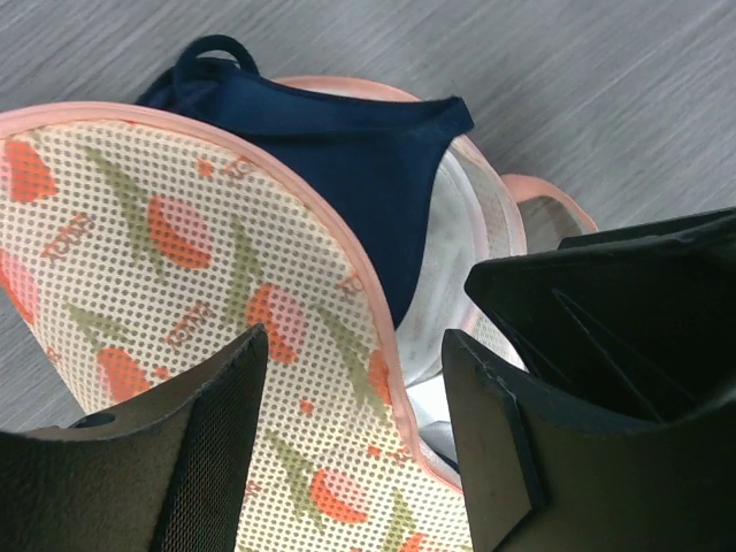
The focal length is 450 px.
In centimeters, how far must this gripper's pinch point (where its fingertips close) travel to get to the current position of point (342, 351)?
1.7

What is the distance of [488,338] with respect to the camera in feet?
0.723

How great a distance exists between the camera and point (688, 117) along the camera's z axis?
24.2 cm

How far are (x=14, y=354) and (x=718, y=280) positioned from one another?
274 millimetres

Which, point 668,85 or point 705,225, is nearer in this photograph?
point 705,225

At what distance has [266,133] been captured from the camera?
171 mm

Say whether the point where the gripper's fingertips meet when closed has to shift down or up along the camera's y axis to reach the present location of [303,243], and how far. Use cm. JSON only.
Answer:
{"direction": "up", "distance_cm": 3.0}

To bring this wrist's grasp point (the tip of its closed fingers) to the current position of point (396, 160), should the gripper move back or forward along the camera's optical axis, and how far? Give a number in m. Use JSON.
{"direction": "forward", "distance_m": 0.027}

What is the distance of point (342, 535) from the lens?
0.185 metres

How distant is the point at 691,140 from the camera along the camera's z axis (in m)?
0.246

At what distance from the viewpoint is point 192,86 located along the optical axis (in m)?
0.166

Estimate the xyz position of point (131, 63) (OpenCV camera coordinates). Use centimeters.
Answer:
(-10.3, -9.3, 19.3)

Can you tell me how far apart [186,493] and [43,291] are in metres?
0.125

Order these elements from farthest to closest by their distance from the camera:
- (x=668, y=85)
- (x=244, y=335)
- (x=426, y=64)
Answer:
(x=668, y=85) > (x=426, y=64) > (x=244, y=335)

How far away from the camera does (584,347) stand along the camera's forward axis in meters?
0.129

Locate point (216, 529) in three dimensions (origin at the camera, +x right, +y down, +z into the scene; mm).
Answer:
(-32, 53, 95)

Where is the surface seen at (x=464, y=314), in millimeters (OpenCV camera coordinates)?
(45, 17, 217)

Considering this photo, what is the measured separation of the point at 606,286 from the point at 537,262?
23 mm

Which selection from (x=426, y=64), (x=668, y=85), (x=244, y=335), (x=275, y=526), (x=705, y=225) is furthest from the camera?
(x=668, y=85)

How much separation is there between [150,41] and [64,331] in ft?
0.414

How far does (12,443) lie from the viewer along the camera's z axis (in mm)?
42

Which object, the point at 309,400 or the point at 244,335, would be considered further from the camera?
the point at 309,400

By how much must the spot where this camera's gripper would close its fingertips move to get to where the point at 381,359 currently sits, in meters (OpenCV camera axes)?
(0.008, 0.011, 0.012)

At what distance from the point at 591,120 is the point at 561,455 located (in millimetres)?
220

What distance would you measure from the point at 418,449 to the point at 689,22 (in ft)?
0.826

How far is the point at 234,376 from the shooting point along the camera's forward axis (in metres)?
0.109

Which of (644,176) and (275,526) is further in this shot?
(644,176)
